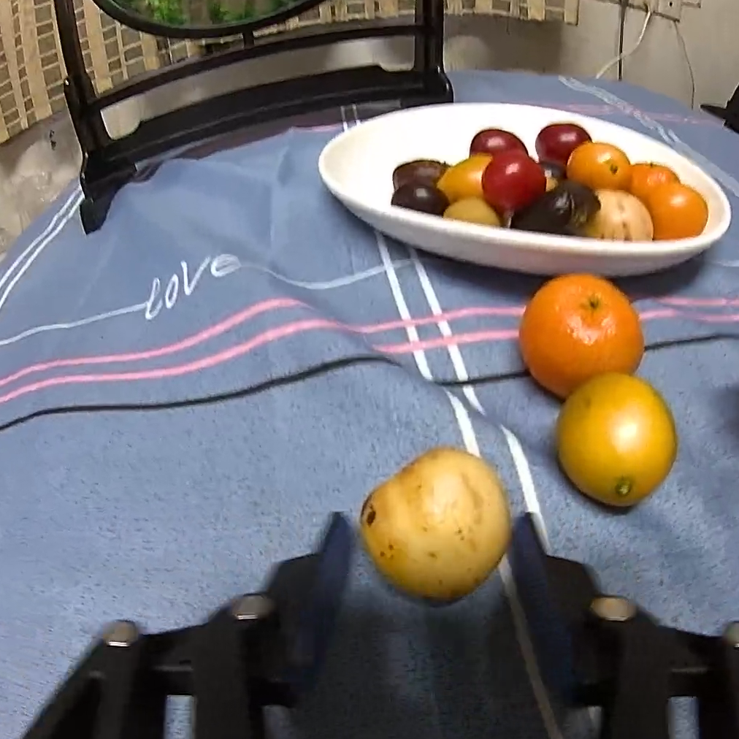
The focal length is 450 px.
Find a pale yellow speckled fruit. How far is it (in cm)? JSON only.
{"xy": [438, 522], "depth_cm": 9.9}
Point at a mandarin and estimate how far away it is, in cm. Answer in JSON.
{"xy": [580, 332], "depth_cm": 13.7}
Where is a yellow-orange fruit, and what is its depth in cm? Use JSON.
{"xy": [617, 438], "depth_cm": 11.2}
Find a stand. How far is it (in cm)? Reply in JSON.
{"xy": [255, 91], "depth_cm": 32.0}
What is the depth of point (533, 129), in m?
0.307
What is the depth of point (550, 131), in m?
0.252
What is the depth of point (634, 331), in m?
0.141
